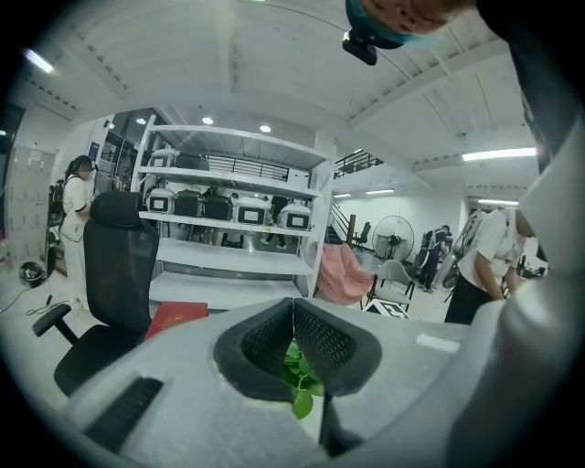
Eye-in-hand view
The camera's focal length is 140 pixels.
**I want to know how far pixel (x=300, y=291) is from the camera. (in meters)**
1.85

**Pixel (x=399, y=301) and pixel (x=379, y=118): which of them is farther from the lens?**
pixel (x=379, y=118)

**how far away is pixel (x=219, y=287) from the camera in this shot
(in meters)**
1.58

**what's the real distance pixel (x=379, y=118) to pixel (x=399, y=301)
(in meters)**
2.59

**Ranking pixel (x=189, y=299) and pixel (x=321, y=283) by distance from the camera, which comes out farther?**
pixel (x=321, y=283)

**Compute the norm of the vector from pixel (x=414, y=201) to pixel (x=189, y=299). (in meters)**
5.71

